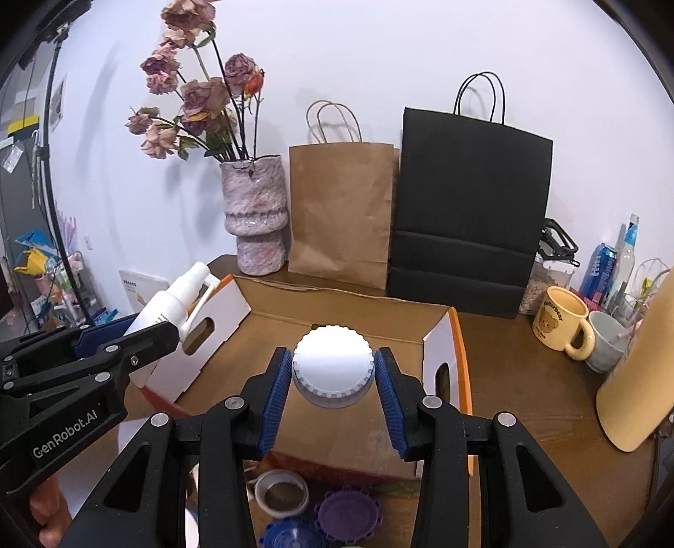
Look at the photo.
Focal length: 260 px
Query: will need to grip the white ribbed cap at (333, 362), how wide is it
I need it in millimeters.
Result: 36 millimeters
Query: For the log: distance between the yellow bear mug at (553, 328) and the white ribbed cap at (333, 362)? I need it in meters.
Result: 0.408 meters
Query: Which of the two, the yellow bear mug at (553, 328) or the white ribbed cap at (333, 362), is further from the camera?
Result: the yellow bear mug
